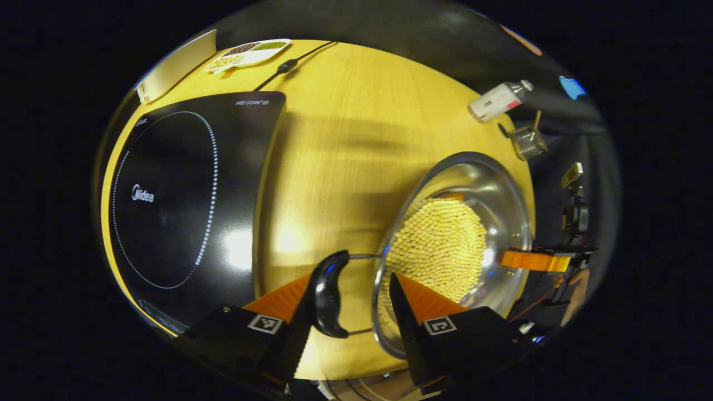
Which sits closer to the camera, point (x=386, y=82) or point (x=270, y=299), in this frame?
Point (x=270, y=299)

What's the depth to point (x=323, y=108) (centimeters)?
About 20.8 cm

Would you say point (x=403, y=309) lies more than 13 cm from where the camera is? Answer yes or no.
No

what depth is point (x=272, y=181) at
I need it in centimeters.
About 17.6 cm

What is the depth value of point (x=337, y=84) (centimeters)?
About 22.2 cm

What's the depth of point (x=383, y=106) in this frame (centimeters)?
About 23.8 cm

Estimate the true distance between point (x=383, y=106) and point (x=272, y=181). I need it in centimeters.
About 20.6 cm

